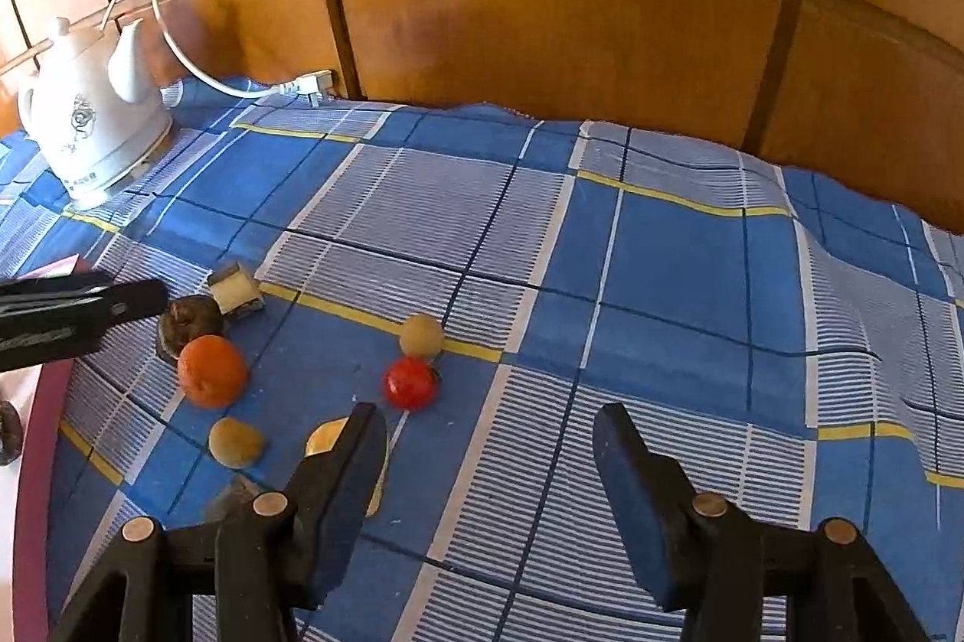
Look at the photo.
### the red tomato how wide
27 millimeters

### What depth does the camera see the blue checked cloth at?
216 millimeters

